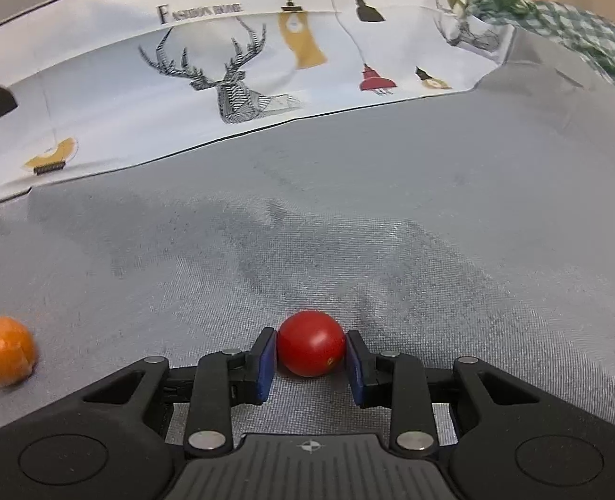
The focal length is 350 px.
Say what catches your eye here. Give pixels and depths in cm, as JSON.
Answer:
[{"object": "grey cloth", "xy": [409, 203], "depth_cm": 24.6}, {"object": "small red fruit", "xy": [311, 343], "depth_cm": 12.6}]

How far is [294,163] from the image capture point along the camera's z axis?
0.299 meters

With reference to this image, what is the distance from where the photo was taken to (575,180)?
296mm

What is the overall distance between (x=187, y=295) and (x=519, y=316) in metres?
0.164

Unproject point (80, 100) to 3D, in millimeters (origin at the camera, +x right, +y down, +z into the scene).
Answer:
(-272, -179, 332)

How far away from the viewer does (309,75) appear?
46.9 cm

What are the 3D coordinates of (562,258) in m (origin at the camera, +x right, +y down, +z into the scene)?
(0.172, 0.005, 0.193)

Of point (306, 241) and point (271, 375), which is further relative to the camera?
point (306, 241)

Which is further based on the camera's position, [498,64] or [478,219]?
[498,64]

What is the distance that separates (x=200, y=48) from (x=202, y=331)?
390 millimetres

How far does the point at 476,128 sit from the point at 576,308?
12.14 inches

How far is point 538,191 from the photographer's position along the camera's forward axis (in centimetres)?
27.0

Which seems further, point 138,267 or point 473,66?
point 473,66

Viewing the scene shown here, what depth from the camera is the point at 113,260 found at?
198 millimetres

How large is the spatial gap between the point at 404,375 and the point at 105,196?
0.260 meters

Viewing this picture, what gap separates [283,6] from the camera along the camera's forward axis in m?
0.441

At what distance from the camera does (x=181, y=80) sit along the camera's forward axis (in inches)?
15.48

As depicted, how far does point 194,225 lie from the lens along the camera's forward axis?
21.9cm
